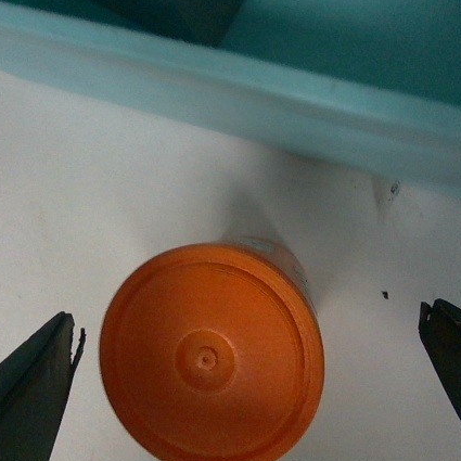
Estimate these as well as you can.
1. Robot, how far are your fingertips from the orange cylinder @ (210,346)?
0.6 in in a straight line.
